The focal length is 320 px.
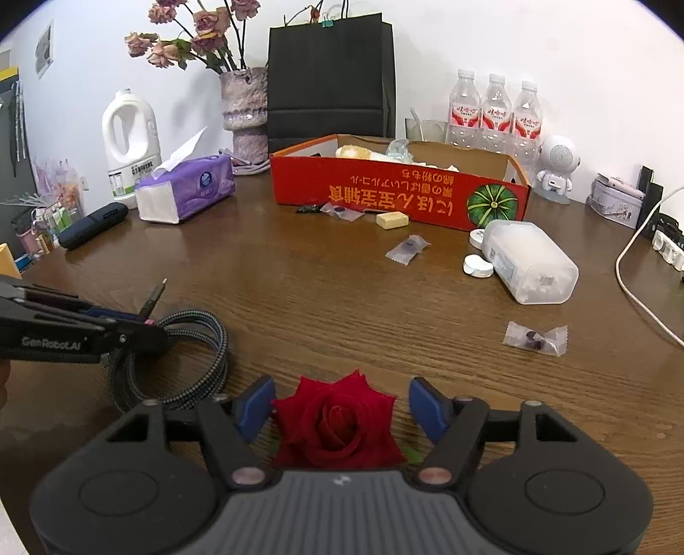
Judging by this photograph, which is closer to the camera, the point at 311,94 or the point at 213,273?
the point at 213,273

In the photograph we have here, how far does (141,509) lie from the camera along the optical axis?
1.55 inches

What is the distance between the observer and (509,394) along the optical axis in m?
0.170

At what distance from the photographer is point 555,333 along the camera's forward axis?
189 millimetres

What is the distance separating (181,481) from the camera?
50mm

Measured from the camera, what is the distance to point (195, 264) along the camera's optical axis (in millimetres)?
299

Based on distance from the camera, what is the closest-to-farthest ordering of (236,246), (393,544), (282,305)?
1. (393,544)
2. (282,305)
3. (236,246)

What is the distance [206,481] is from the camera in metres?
0.051

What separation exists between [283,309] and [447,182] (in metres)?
0.229

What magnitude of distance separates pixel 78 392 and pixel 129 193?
1.502 ft

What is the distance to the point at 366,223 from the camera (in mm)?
364

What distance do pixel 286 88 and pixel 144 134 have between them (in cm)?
29.8

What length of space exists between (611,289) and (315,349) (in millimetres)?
319

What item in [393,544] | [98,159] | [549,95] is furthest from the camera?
[98,159]

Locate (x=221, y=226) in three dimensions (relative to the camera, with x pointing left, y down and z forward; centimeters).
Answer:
(15.7, -10.5, 37.6)

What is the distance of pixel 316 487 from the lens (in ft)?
0.174

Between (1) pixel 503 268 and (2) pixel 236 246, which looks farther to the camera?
(2) pixel 236 246

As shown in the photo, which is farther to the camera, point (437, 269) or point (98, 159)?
point (98, 159)

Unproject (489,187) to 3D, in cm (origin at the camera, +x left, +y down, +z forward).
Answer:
(-15.9, -13.2, 30.5)

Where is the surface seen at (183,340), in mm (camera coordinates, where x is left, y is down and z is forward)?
(118, 23, 213)

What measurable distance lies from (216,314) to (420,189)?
0.840ft

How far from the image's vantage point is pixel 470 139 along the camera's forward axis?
0.516 m

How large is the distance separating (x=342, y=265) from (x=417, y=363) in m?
0.129
